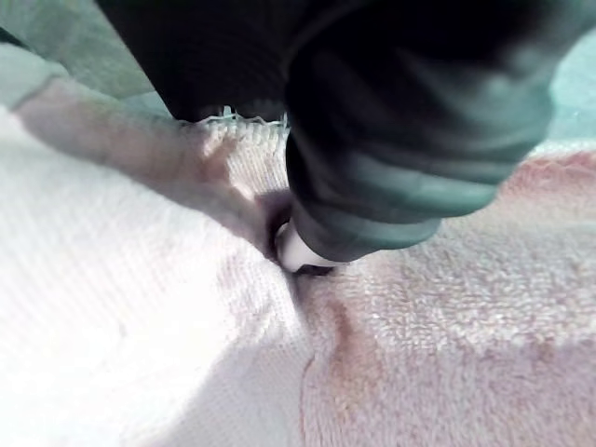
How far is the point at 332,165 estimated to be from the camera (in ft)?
0.249

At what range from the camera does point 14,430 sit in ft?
0.308

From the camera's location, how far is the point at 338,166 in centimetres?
7.5

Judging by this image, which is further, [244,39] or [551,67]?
[244,39]

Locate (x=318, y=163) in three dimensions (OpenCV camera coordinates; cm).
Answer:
(0.4, -2.0, 7.9)

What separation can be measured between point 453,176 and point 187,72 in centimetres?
11.1

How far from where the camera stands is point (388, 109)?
62 mm

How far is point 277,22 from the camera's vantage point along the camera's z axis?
0.064 meters

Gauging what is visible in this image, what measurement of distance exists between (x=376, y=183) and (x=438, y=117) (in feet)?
0.070

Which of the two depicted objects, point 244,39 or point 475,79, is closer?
point 475,79

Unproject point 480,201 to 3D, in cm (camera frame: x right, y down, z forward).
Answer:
(4.9, -0.9, 7.9)

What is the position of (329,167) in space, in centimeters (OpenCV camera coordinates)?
(0.7, -1.8, 7.7)

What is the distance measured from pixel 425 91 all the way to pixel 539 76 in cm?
2.0

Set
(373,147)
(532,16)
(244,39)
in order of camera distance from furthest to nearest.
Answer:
(244,39), (373,147), (532,16)

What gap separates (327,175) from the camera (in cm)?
7.9

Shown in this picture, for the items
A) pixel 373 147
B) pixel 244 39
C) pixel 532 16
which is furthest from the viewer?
pixel 244 39

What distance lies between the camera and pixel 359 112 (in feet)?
0.214

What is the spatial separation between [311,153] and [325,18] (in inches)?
1.19

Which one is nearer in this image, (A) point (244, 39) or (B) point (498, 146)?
(B) point (498, 146)

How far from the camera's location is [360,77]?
0.204 feet

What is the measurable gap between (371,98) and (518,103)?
29 millimetres

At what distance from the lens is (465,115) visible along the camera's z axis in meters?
0.057
